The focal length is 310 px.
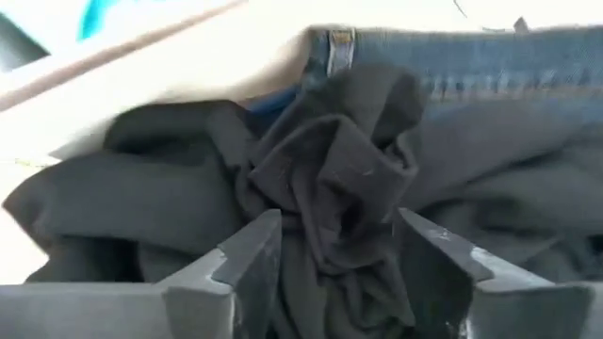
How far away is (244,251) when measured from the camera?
7.2 centimetres

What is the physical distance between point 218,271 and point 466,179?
0.314 ft

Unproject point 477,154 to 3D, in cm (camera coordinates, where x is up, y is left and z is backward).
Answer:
(0.6, -6.5, -11.4)

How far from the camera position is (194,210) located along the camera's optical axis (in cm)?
11.2

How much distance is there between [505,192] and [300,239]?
79 mm

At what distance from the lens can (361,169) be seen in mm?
108

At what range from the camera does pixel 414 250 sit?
0.279ft

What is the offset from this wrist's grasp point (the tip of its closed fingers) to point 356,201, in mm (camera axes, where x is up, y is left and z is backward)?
(7, -9, -5)

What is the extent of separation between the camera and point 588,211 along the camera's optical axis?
0.108 metres

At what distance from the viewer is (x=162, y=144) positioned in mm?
127

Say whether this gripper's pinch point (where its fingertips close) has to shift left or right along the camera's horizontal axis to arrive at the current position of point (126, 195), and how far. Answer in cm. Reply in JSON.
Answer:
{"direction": "left", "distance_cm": 7.5}

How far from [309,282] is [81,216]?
0.083 metres

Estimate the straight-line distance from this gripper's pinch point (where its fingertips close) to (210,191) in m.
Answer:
0.048

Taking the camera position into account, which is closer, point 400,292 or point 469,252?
point 469,252

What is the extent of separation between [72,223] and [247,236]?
6.8cm

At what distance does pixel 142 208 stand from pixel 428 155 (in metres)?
0.108

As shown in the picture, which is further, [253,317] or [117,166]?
[117,166]

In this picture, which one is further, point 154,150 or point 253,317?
point 154,150

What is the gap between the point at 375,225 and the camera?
0.115 metres

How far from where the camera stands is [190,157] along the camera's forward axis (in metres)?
0.126

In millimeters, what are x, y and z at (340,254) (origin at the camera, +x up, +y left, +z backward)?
(-32, -13, -114)

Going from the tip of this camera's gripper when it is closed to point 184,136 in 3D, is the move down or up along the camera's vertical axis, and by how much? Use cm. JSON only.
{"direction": "up", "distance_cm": 3.3}

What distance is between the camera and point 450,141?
116mm

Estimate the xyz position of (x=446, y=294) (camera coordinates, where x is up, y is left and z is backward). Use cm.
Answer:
(-2.9, -3.3, -7.0)
